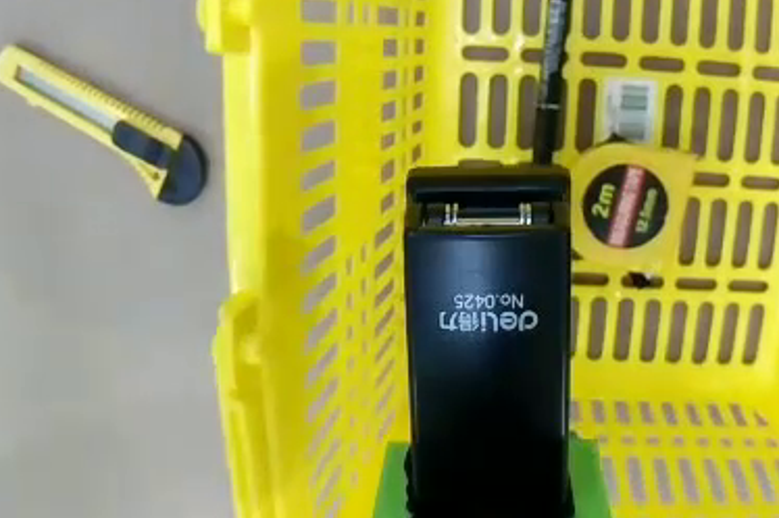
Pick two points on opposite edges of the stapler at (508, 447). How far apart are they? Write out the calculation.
Actual size: about 2.4 cm
Edge pixels: (411, 447), (565, 447)
Size in pixels = 565 - 411 = 154 px
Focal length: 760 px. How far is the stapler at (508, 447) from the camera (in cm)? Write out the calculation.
Depth = focal length * actual size / size in pixels = 760 * 2.4 / 154 = 11.8 cm
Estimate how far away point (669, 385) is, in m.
0.378
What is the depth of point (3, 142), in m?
0.369
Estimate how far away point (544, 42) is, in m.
0.338
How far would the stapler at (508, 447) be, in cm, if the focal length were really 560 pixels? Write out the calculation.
Depth = focal length * actual size / size in pixels = 560 * 2.4 / 154 = 8.7 cm
